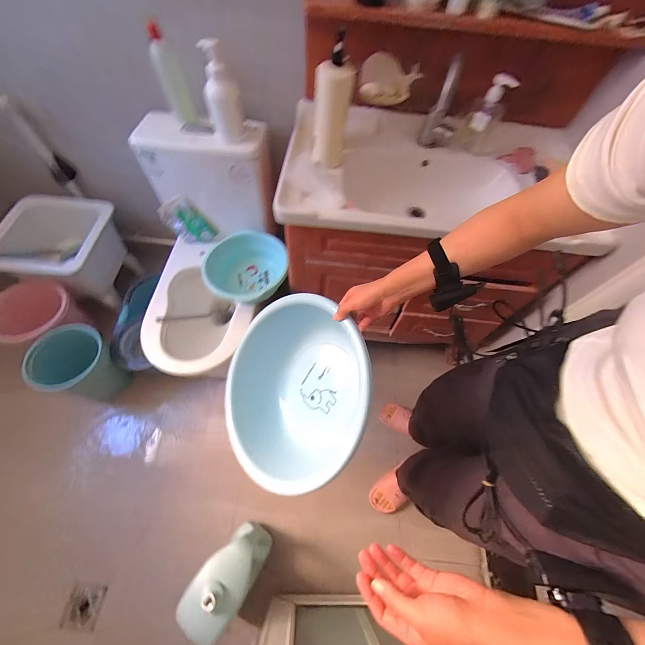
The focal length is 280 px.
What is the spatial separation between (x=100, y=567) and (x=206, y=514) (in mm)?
341

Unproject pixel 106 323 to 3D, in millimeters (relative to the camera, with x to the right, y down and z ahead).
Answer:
(-1024, 7, 1331)

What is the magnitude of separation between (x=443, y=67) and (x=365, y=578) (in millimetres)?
1123

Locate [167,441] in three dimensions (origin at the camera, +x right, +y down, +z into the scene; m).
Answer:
(-0.658, 0.505, 1.195)

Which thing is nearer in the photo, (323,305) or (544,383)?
(544,383)

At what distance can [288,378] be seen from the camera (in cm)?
72.5

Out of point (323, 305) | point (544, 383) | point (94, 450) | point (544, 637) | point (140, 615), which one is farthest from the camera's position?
point (94, 450)

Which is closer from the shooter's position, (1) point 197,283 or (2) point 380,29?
(2) point 380,29

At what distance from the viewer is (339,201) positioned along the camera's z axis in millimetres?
713

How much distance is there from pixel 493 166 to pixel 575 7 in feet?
1.073

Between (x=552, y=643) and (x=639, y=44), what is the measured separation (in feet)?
3.768

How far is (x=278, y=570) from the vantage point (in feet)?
3.082

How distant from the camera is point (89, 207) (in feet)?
3.969

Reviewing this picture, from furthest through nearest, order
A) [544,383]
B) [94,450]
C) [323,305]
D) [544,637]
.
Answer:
[94,450], [323,305], [544,383], [544,637]

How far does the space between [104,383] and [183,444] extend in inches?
17.18

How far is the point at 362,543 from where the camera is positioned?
1010 millimetres

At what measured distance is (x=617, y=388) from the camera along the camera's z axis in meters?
0.324

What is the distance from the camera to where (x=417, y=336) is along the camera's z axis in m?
1.096

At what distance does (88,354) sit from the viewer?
1015 millimetres

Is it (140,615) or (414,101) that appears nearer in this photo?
(414,101)

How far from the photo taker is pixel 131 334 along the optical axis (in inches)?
45.57

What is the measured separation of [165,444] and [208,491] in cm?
27.3

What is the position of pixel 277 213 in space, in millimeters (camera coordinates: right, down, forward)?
(-107, -258, 668)
